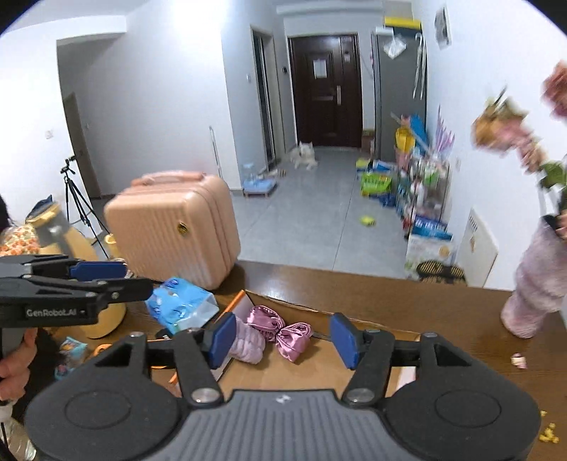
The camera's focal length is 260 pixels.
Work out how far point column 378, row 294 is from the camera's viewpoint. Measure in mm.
About 542 mm

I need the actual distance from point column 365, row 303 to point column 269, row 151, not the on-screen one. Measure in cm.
About 337.7 cm

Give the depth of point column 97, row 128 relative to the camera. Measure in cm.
About 283.5 cm

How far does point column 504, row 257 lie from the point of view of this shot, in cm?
About 78.9 cm

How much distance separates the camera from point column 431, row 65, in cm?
About 166.2 cm

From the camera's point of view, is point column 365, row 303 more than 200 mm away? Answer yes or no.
Yes

